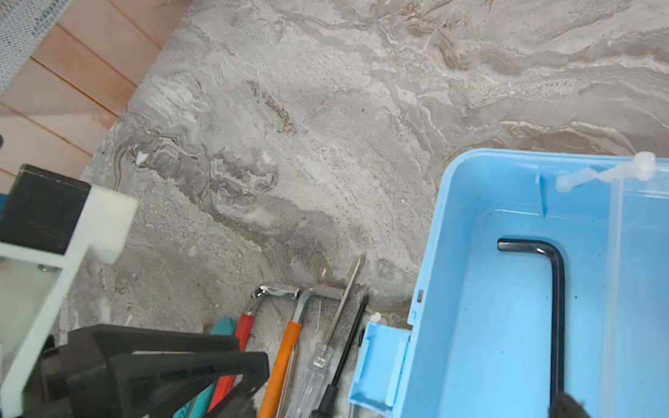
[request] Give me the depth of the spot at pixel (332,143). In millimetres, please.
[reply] 410 millimetres, roughly.
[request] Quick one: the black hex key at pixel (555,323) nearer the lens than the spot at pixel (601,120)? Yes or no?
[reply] Yes
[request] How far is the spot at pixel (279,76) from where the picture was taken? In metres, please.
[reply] It's about 0.49 metres away.
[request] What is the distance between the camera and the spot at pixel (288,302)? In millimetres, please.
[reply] The camera is 364 millimetres from the spot at pixel (288,302).
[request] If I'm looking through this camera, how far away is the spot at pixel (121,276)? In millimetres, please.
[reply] Depth: 479 millimetres.
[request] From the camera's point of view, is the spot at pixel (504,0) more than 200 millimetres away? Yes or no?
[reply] Yes
